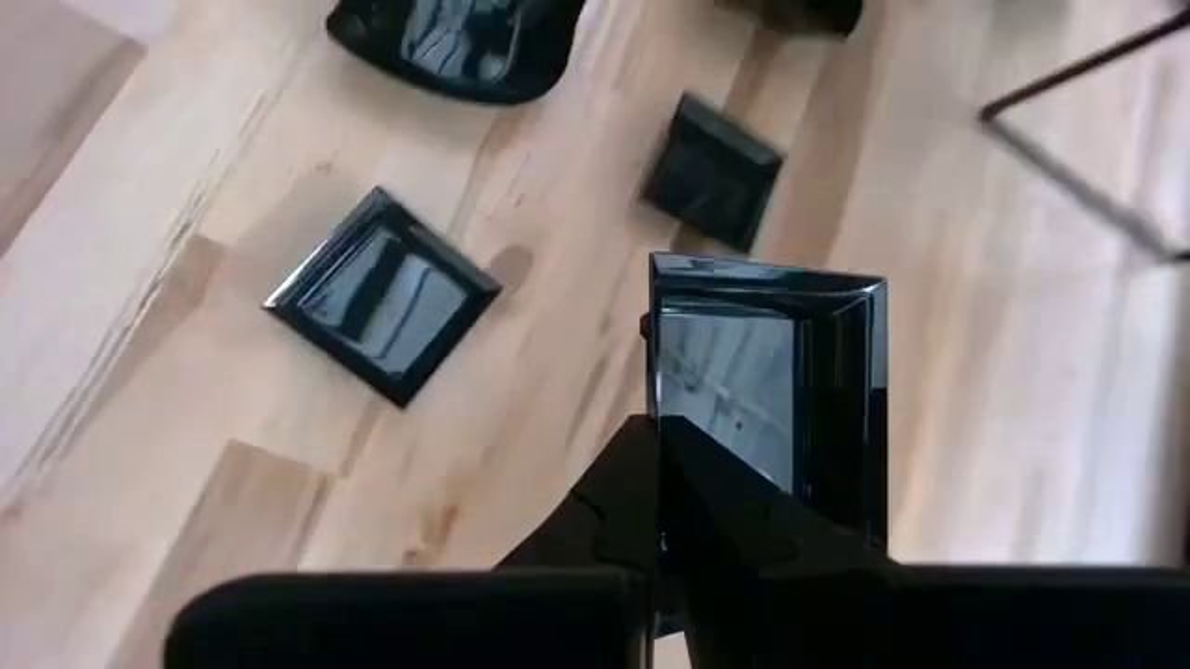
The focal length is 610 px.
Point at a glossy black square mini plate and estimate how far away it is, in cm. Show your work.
Position in the image: (385, 296)
Edges: (320, 245), (449, 350)
Apparent size = √((449 - 320)² + (350 - 245)²) = 166 px
Physical size ≈ 6.2 cm
Depth = focal length × physical size / apparent size = 610 × 6.2 / 166 = 22.8 cm
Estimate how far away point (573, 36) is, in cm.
26.3
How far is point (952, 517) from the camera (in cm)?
33.8
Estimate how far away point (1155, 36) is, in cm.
30.5
